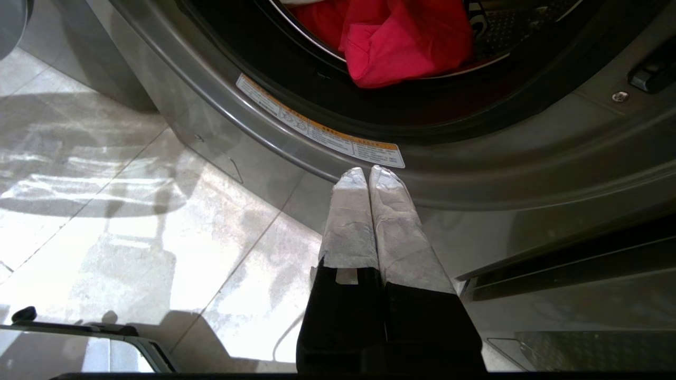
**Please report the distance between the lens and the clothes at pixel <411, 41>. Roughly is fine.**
0.36 m.

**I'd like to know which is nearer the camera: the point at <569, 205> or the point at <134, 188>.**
Pretty sure it's the point at <569, 205>.

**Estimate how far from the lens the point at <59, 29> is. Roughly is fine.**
Around 0.60 m.

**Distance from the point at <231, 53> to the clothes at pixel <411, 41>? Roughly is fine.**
It comes to 0.21 m.

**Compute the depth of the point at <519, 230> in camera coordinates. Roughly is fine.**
Depth: 0.34 m.

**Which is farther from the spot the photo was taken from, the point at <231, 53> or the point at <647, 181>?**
The point at <231, 53>.

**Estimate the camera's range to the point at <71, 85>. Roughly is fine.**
Roughly 0.82 m.

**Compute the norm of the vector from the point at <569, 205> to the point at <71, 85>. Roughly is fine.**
About 1.03 m apart.

